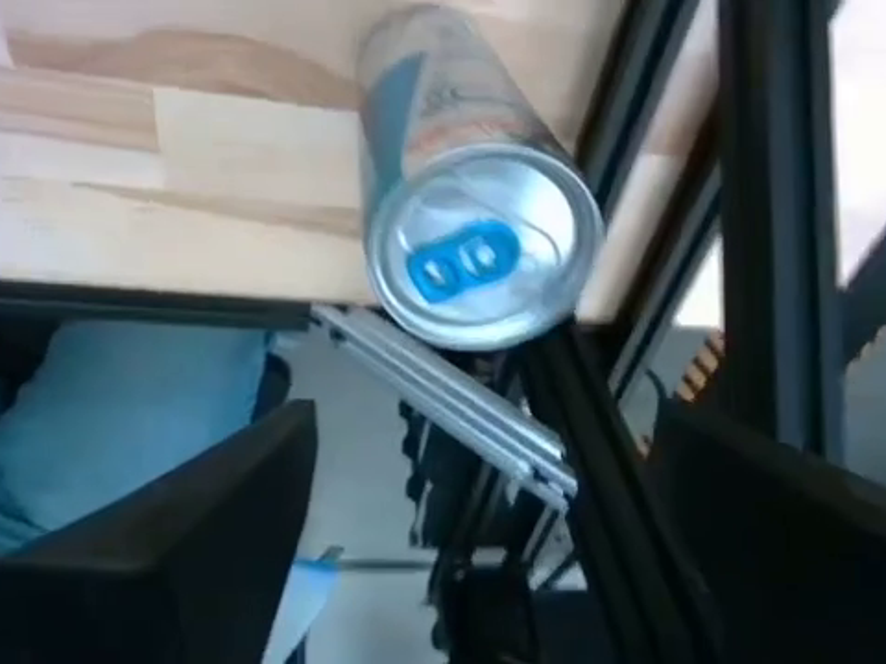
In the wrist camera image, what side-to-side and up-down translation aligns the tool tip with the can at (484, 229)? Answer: To face the can at (484, 229) head-on, the hand should translate 0.0 in to the left and 1.2 in up.
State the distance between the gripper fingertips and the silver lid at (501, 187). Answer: The distance from the fingertips to the silver lid at (501, 187) is 2.0 in.
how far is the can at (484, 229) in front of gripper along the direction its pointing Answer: The gripper's remaining advance to be level with the can at (484, 229) is 1.3 in.
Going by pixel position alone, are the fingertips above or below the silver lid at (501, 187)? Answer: In the frame, the fingertips are below the silver lid at (501, 187).
